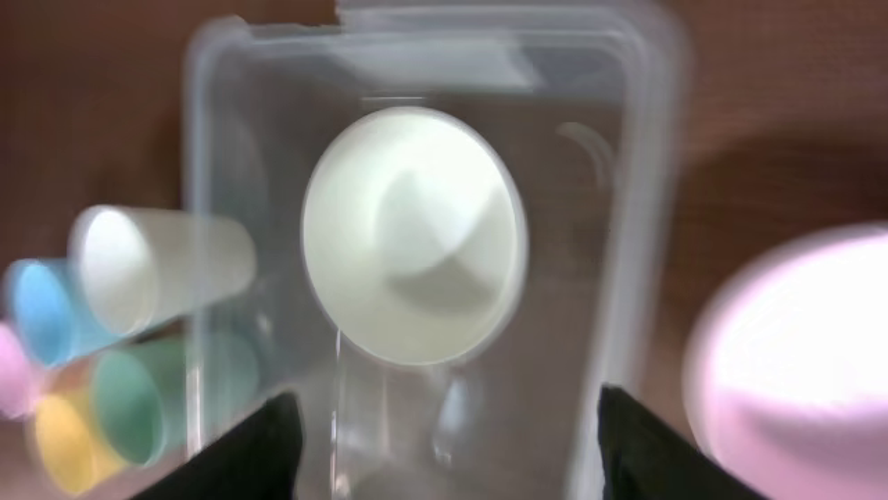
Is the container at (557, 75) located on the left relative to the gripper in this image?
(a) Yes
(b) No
b
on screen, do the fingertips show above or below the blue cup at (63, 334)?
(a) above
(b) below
b
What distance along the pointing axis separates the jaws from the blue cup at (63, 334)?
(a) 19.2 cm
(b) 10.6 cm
a
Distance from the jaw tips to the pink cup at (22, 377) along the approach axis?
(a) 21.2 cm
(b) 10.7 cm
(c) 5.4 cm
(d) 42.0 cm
a
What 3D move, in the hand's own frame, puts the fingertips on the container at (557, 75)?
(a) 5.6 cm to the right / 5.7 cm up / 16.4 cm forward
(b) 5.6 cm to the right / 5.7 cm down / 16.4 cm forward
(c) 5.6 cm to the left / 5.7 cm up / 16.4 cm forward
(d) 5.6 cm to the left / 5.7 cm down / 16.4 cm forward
a
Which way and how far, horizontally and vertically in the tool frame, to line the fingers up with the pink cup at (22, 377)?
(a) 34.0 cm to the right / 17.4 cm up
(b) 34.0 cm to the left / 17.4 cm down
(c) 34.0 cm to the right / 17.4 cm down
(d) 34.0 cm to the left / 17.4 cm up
b
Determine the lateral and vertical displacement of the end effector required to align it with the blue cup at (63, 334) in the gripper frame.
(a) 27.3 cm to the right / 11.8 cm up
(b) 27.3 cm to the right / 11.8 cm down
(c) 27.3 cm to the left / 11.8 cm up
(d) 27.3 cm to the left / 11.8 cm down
d
